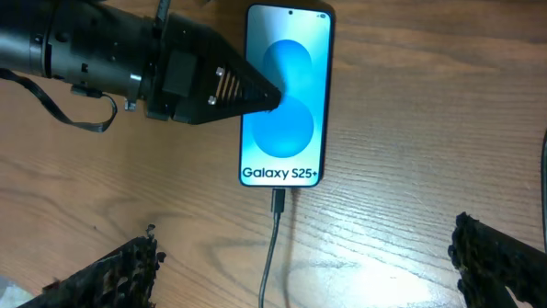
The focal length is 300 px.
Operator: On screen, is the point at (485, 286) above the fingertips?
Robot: no
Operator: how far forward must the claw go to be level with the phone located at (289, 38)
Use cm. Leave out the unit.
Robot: 20.0
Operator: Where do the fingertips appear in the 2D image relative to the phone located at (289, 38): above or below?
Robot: below
